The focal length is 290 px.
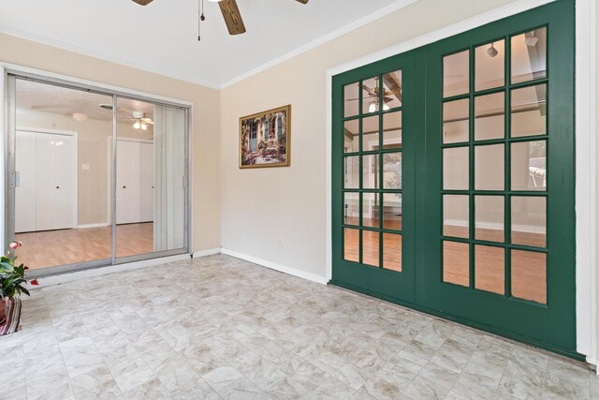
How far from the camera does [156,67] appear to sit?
4.18m

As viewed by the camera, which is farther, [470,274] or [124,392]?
[470,274]

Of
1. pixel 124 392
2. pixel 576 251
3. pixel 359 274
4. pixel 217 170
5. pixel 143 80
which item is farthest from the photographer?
pixel 217 170

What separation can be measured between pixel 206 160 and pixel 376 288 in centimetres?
333

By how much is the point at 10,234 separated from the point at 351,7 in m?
4.30

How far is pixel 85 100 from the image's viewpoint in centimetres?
377

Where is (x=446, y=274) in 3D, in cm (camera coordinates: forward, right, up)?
(249, 125, -63)

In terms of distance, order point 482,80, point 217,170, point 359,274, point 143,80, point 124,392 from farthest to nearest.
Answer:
point 217,170, point 143,80, point 359,274, point 482,80, point 124,392

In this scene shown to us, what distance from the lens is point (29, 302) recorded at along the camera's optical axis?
9.43ft

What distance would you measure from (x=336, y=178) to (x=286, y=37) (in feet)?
5.63

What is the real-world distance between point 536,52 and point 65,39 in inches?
182

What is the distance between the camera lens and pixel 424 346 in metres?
2.07

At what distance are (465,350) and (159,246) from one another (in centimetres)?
403

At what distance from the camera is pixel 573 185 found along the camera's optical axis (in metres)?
1.90

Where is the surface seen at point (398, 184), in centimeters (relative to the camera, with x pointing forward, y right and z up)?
(276, 93, 15)

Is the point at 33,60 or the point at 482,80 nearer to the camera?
the point at 482,80

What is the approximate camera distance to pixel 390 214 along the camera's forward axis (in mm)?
2822

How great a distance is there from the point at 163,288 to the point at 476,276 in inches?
121

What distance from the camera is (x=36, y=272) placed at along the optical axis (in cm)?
335

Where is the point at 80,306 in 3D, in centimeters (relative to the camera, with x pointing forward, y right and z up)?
(276, -206, -100)

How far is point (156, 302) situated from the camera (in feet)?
9.41

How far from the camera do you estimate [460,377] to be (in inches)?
67.6
